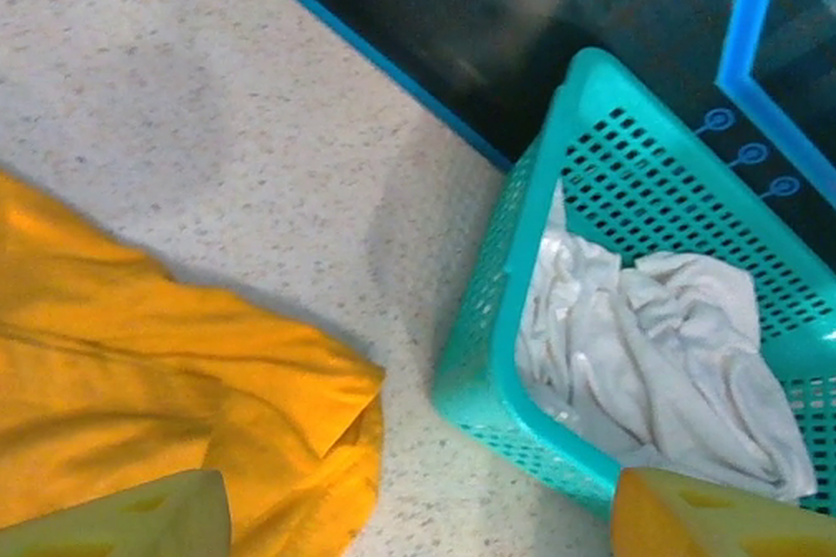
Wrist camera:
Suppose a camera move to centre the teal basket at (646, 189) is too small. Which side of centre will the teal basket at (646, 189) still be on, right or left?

Right.

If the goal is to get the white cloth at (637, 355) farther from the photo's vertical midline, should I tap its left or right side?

Left.

